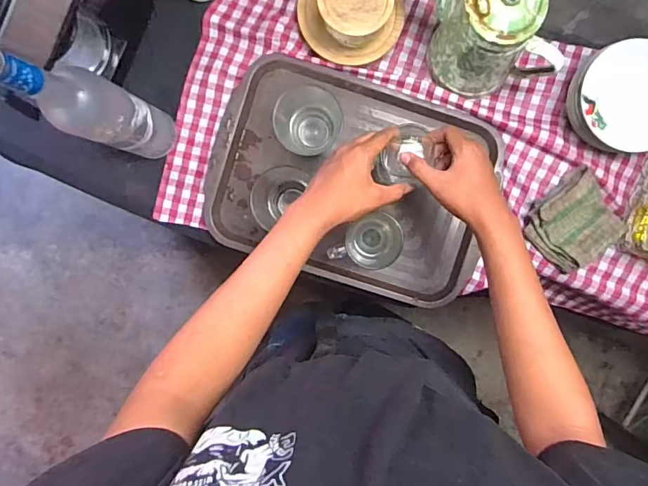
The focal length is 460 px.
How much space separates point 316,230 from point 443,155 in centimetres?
19.8

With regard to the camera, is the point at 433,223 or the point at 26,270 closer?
the point at 433,223

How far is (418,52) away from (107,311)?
1259mm

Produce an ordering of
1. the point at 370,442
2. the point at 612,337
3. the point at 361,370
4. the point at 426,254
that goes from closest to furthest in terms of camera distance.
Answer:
the point at 370,442 < the point at 361,370 < the point at 426,254 < the point at 612,337

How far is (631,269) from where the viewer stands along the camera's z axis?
0.675 m

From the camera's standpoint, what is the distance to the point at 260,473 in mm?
298

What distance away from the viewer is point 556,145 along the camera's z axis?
0.664m

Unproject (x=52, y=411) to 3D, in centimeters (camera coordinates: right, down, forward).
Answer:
(-84.8, 53.0, 154.5)

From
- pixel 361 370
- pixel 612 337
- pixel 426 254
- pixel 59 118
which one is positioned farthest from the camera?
pixel 612 337

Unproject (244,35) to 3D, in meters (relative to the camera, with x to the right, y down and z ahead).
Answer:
(-0.121, -0.319, 0.728)

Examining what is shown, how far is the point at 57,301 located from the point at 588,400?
1.512m

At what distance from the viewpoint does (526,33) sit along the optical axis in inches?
20.78

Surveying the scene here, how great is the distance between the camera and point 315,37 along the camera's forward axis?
0.704 m

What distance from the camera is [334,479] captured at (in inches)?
11.29

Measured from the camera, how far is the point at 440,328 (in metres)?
1.392

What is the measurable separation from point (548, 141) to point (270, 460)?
1.939 ft

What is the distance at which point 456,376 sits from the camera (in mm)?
569

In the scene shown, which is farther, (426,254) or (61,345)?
(61,345)

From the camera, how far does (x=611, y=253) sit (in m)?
0.677

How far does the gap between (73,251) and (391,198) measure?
1.292m

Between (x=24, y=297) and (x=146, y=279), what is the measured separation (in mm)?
364

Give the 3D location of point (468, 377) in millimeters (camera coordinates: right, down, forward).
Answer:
(189, 176, 591)

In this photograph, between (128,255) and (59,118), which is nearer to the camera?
(59,118)
